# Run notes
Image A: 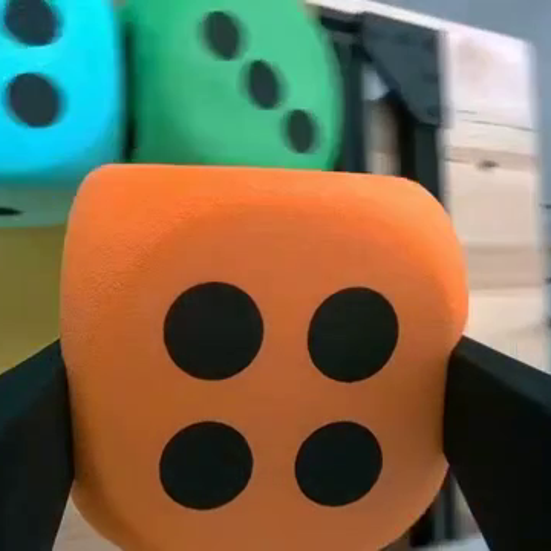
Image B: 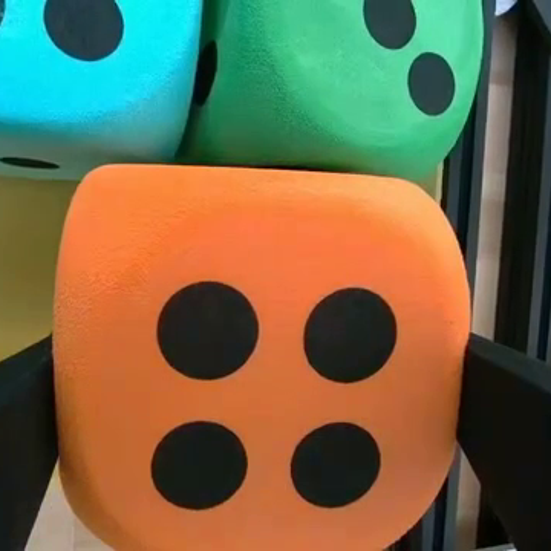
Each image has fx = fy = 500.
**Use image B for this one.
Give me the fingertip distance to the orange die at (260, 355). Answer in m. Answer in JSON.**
{"estimate_m": 0.021}

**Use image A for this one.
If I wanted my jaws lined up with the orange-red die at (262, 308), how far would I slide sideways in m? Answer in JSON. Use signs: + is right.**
{"right_m": -0.003}

